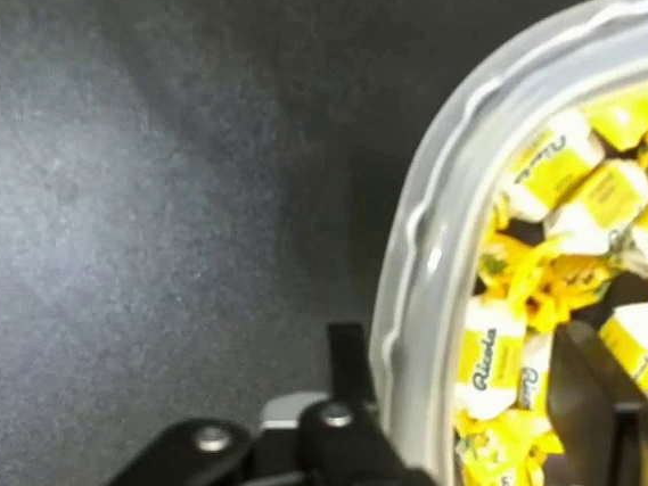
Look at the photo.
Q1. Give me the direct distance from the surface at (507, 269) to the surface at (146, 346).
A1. 9.0 centimeters

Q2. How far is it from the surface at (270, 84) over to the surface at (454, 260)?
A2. 6.7 centimeters

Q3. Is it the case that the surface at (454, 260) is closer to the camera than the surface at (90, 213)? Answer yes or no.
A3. Yes

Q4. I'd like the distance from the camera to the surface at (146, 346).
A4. 20.6 centimeters

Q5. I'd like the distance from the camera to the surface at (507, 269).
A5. 18.0 centimeters

